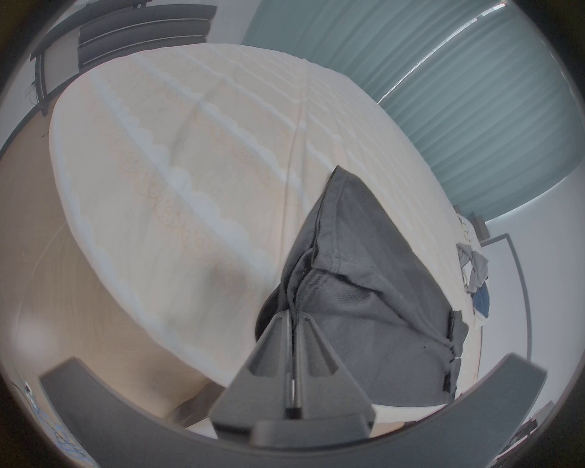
Question: Which one's nearer, the surface at <146, 203> or the surface at <370, 101>?
Answer: That's the surface at <146, 203>.

Question: Calculate the distance from the surface at <146, 203> to the surface at <278, 262>.
Answer: Best guess: 10 cm.

Question: Is the camera more than 15 cm away from the surface at <210, 334>?
Answer: No.

Question: Find the distance between the surface at <285, 278> and the surface at <329, 312>.
Answer: I get 4 cm.

Question: If you measured straight from the surface at <370, 101> to the surface at <272, 272> with a ruler, what would you get?
Answer: About 110 cm apart.

Question: What's the range from the camera to the surface at <285, 278>?
Answer: The surface at <285, 278> sits about 10 cm away.

Question: Depth to the surface at <278, 262>, please.
Answer: The depth is 11 cm.

